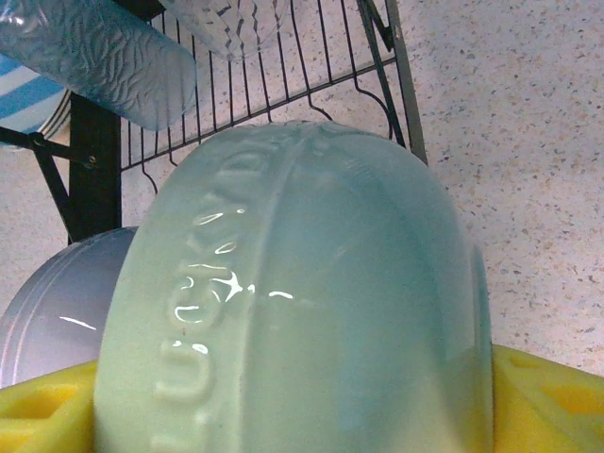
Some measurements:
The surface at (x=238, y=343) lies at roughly 57 mm from the camera.
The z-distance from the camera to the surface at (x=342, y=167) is 72 mm.
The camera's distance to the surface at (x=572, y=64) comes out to 214 mm.
